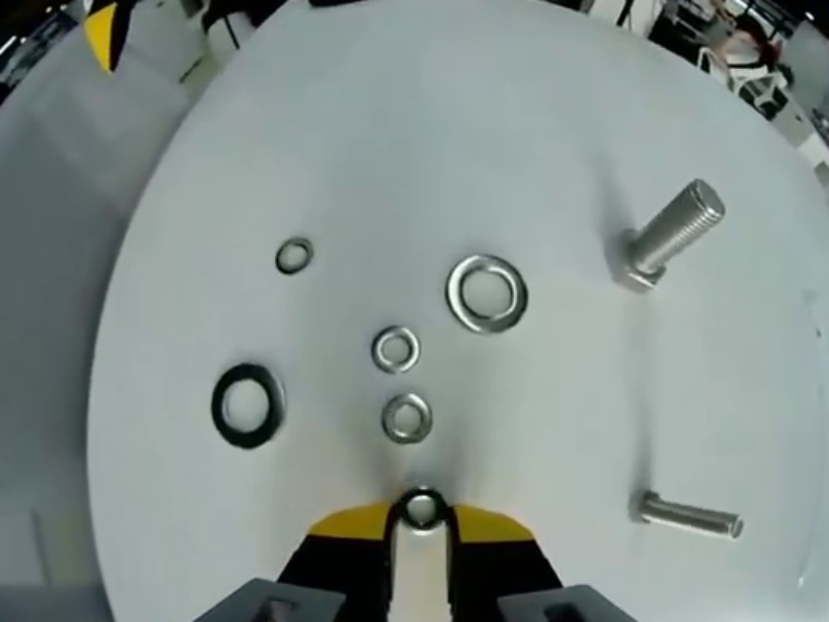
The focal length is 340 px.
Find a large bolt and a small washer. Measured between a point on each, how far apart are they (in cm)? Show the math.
Large bolt: pixel (645, 250), depth ≈ 11.9 cm
Small washer: pixel (397, 333), depth ≈ 13.4 cm
Difference in the image plane ≈ 11.7 cm
Depth difference = 13.4 - 11.9 = 1.5 cm
Distance = sqrt(difference in the image plane^2 + depth difference^2) = sqrt(11.7^2 + 1.5^2) = 11.8 cm
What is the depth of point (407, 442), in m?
0.125
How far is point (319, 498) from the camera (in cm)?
12.1
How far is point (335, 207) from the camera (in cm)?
14.8
